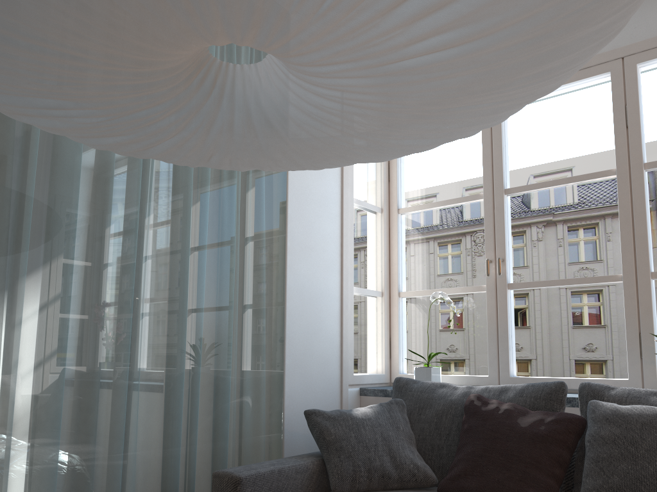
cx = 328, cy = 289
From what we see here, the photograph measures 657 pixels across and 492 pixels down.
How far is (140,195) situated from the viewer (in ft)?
7.21

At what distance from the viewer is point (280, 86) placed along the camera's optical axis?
110cm

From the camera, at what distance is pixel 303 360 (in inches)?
113

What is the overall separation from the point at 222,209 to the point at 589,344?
58682 millimetres

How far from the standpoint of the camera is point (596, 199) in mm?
55228

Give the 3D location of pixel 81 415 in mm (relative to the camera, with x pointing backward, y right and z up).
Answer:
(-1952, -851, -437)

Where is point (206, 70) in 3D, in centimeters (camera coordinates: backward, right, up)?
(-108, -23, 41)

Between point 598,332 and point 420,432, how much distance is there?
190 ft

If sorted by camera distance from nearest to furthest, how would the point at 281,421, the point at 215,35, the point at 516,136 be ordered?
1. the point at 215,35
2. the point at 281,421
3. the point at 516,136

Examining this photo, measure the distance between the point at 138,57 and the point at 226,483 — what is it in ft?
5.10

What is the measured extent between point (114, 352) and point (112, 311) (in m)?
0.15

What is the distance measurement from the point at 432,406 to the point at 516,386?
14.8 inches

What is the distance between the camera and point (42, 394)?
6.09 ft

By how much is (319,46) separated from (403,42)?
128mm

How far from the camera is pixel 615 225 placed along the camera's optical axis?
177 feet

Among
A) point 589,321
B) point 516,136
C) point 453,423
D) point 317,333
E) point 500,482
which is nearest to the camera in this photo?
point 500,482

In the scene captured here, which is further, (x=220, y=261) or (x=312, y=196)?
(x=312, y=196)

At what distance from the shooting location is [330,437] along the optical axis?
2.37m

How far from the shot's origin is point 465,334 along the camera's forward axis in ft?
206

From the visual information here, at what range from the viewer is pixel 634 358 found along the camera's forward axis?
8.73ft

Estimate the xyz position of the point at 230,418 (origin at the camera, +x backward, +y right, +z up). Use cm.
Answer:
(-247, -43, -57)

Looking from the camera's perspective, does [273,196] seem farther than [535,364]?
No

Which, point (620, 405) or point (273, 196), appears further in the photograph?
point (273, 196)
